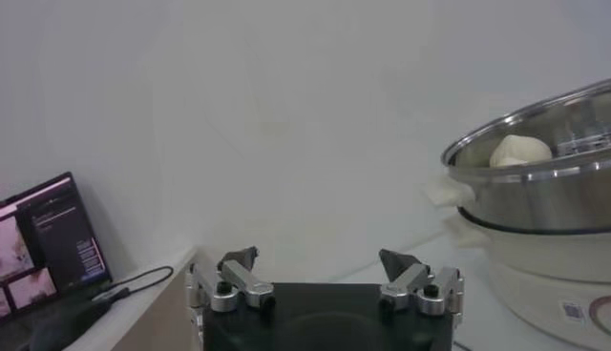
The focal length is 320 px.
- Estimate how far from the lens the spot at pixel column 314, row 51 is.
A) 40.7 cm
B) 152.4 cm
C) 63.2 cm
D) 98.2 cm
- C) 63.2 cm
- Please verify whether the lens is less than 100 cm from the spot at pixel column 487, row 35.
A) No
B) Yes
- B) Yes
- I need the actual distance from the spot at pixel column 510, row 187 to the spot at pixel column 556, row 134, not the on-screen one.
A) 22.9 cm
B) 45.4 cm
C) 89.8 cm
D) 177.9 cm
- A) 22.9 cm
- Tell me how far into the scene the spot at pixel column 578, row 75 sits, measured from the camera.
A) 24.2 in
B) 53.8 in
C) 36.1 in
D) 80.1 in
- A) 24.2 in
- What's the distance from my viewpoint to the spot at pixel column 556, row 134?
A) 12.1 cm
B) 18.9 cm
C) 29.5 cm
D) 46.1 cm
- D) 46.1 cm
